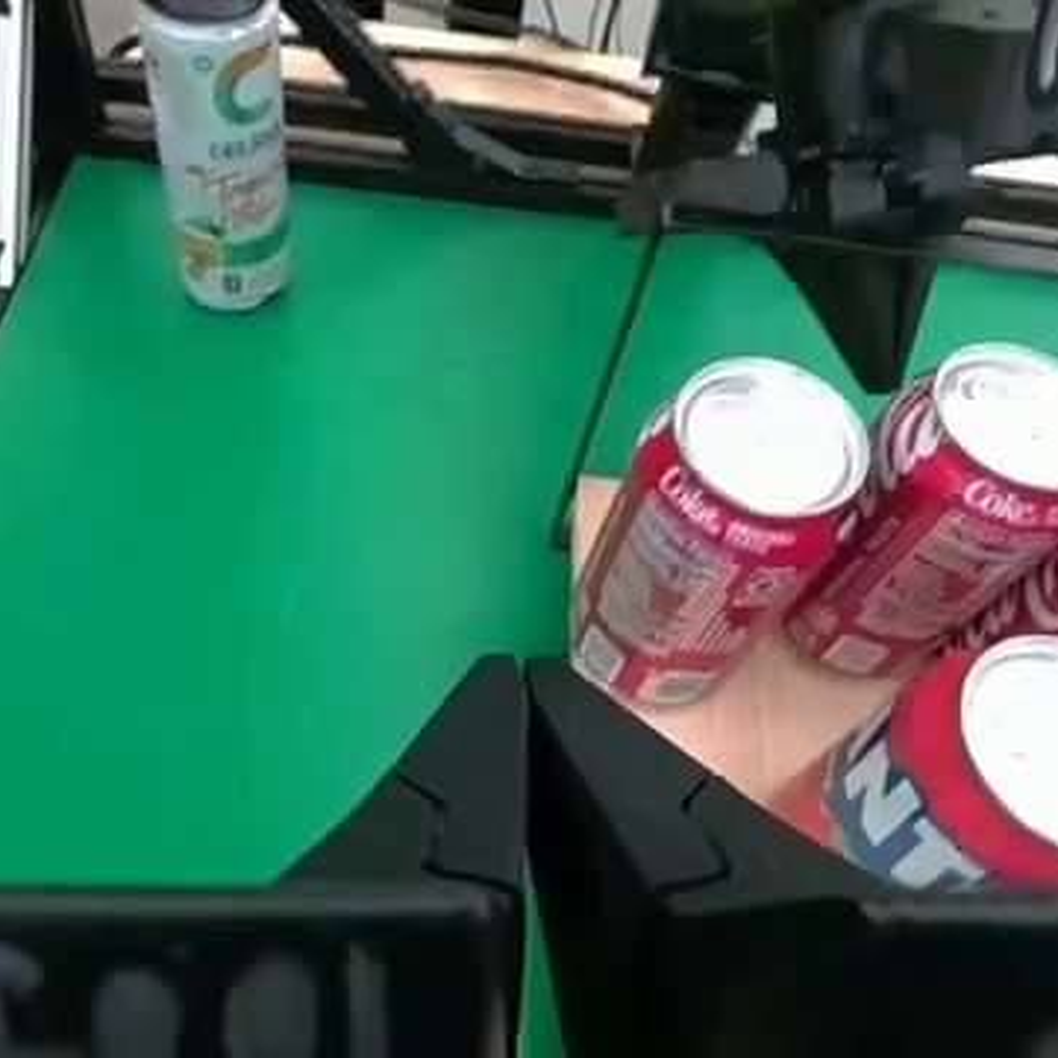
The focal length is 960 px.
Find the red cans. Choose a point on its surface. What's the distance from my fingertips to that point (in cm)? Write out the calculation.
Where the fingertips would meet: at (524, 699), depth ≈ 10.9 cm
Red cans: at (730, 530), depth ≈ 25.7 cm
Forward = object depth - fingertip depth = 25.7 - 10.9 = 14.8 cm
Right of the fingertips ≈ 7.0 cm
Down from the fingertips ≈ -2.0 cm
Distance = sqrt(forward^2 + right^2 + down^2) = sqrt(14.8^2 + 7.0^2 + (-2.0)^2) = 16.5 cm
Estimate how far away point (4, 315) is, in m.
0.486
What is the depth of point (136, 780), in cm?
36.4
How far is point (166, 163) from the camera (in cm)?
42.5
